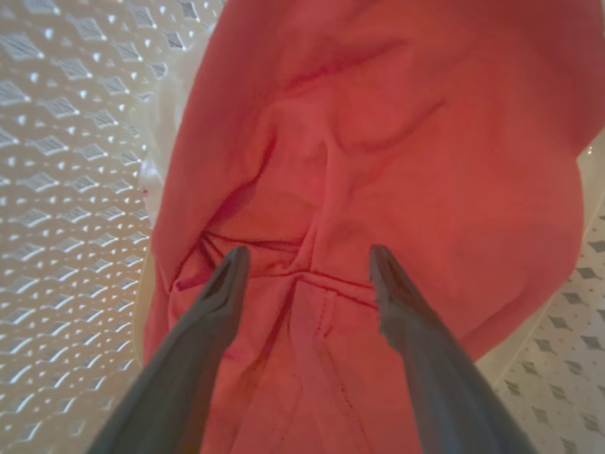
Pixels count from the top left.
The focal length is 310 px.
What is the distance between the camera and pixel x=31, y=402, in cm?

12.6 cm

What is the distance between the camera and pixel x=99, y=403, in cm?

15.6 cm

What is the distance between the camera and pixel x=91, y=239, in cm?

13.0 cm

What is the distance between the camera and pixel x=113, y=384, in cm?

16.5 cm

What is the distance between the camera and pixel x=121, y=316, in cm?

16.1 cm

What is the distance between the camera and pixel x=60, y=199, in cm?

11.3 cm

